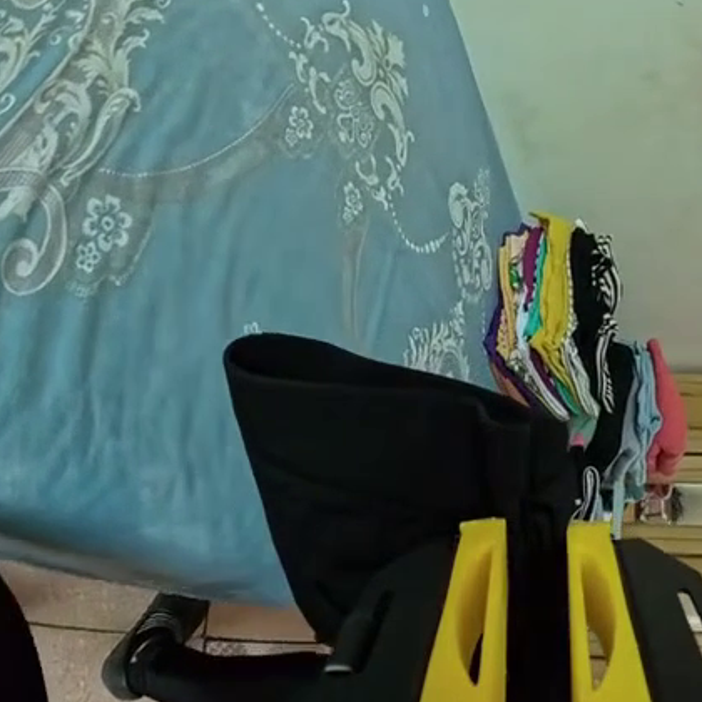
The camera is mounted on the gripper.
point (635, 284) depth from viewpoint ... 5.6 feet
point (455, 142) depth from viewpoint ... 3.7 feet
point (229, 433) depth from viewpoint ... 1.7 feet
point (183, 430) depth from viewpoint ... 1.5 feet
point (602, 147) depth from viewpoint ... 4.3 feet
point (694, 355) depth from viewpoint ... 6.2 feet
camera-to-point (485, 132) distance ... 4.3 feet
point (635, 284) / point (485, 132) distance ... 3.0 feet
